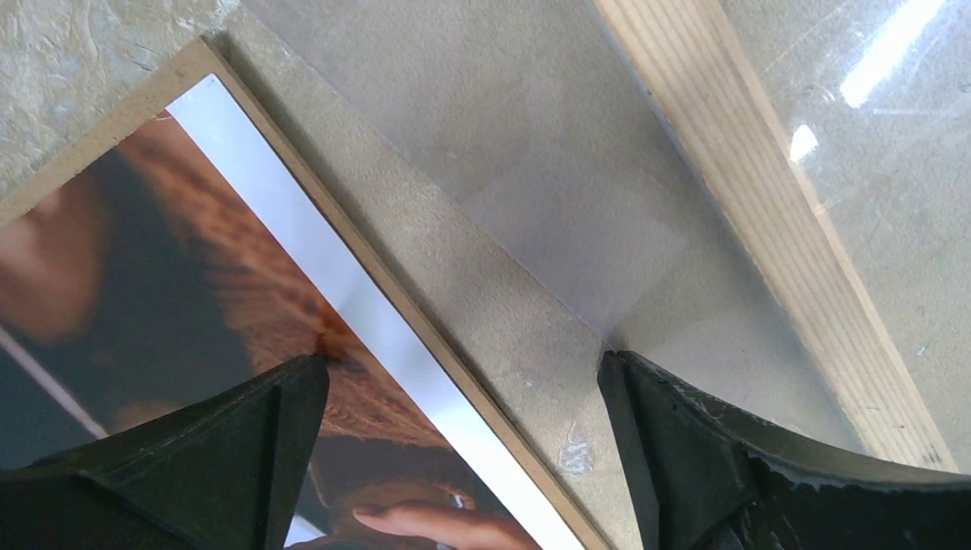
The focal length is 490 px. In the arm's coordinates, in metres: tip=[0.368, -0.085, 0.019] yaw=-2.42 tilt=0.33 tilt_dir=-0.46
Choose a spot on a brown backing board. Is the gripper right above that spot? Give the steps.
Brown backing board: at (197, 62)
Going straight down, the gripper lands at: (470, 351)
Gap right in the picture ≈ -0.060 m
Gap up in the picture ≈ 0.083 m
Picture right, in the arm's axes = (cos(yaw), sin(yaw)) = (cos(-2.42), sin(-2.42)) = (-0.751, -0.661)
Picture up, in the arm's axes = (-sin(yaw), cos(yaw)) = (0.661, -0.751)
Move = gap right × picture right + gap up × picture up = -0.060 × (-0.751, -0.661) + 0.083 × (0.661, -0.751) = (0.100, -0.023) m
New position = tip + move = (0.368, -0.085) + (0.100, -0.023) = (0.468, -0.108) m
Length of the move = √(0.100² + (-0.023)²) = 0.103 m
Lined up (within 0.02 m)? 0.103 ≥ 0.02, so no
